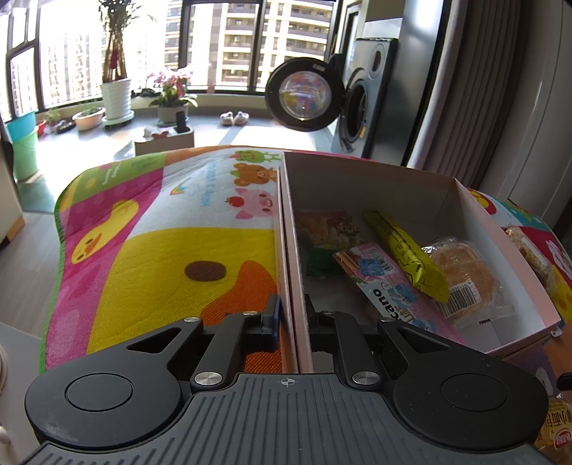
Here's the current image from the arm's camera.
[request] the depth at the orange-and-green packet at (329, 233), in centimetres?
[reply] 23.1
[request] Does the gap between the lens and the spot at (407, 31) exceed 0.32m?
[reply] yes
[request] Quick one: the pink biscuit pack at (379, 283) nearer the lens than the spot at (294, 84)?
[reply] yes
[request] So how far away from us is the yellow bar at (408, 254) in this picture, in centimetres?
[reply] 19.4
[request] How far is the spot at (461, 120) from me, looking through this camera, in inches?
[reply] 26.1
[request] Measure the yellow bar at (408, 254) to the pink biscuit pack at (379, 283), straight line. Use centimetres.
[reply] 3.4
